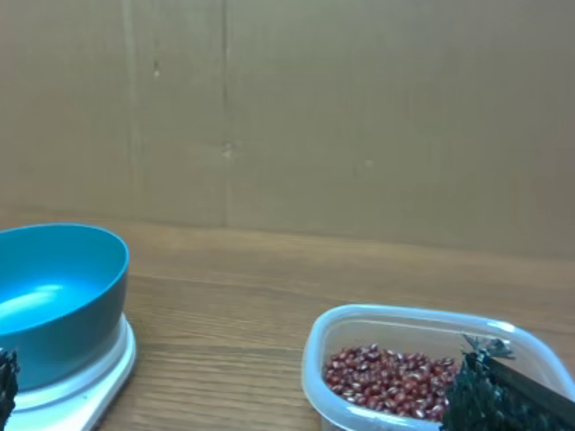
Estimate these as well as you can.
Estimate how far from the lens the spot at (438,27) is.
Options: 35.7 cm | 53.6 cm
53.6 cm
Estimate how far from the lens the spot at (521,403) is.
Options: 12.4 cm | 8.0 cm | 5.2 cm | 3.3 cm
8.0 cm
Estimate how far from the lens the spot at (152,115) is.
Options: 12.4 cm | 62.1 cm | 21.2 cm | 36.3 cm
62.1 cm
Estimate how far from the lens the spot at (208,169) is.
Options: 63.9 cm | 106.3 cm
63.9 cm
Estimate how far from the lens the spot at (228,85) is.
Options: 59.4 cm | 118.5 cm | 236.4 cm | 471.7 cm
59.4 cm
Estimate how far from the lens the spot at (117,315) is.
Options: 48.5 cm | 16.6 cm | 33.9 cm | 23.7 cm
33.9 cm
